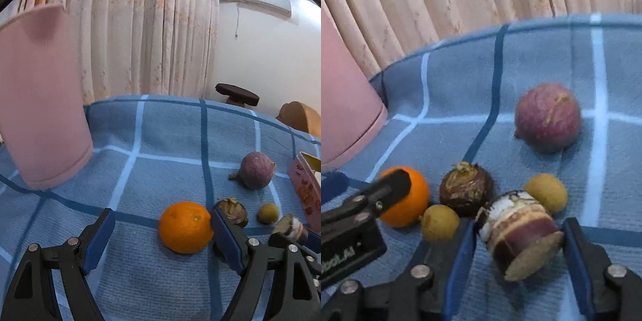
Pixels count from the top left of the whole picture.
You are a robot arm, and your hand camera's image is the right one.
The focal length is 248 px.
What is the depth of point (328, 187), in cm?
16.2
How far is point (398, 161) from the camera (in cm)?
22.8
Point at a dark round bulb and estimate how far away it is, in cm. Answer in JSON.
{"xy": [465, 188], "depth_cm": 15.6}
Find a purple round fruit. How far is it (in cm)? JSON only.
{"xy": [547, 116], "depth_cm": 15.7}
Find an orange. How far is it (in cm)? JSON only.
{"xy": [412, 195], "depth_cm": 15.7}
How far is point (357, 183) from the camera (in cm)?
22.5
